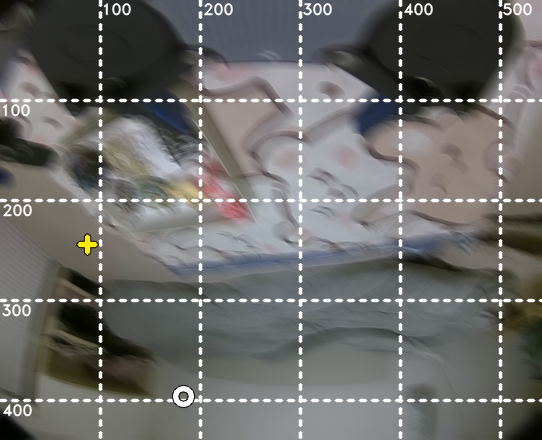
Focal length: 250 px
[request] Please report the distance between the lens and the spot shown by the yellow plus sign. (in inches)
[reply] 28.9 in
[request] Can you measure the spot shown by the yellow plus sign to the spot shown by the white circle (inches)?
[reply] 42.8 in
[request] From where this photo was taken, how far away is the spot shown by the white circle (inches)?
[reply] 42.1 in
